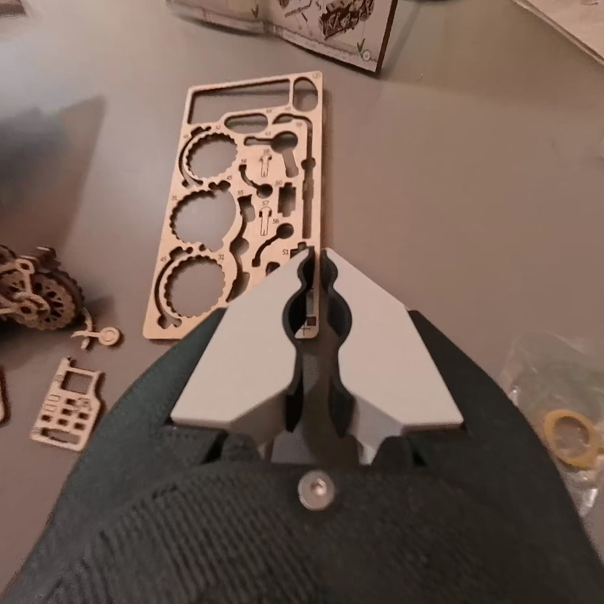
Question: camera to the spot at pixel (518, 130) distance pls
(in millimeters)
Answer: It's 164 mm away.

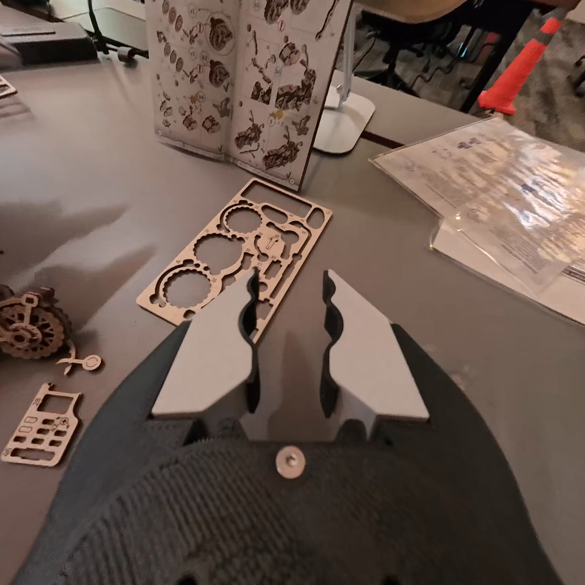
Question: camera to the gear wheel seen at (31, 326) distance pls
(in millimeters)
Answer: It's 137 mm away.

